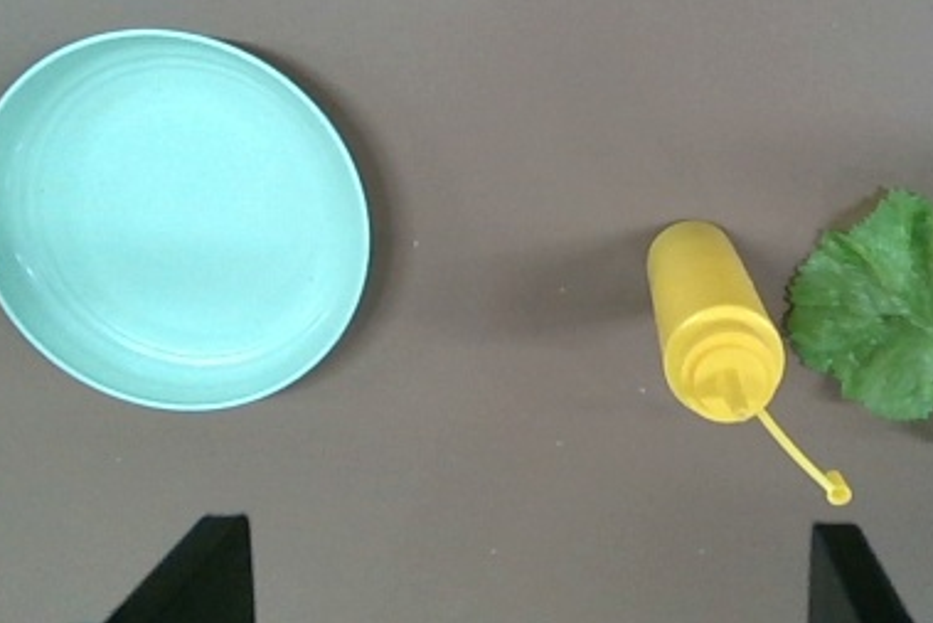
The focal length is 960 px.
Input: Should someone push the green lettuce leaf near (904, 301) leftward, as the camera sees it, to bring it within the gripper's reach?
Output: yes
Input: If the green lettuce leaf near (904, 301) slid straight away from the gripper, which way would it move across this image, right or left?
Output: right
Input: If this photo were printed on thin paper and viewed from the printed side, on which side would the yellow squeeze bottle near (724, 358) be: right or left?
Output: right
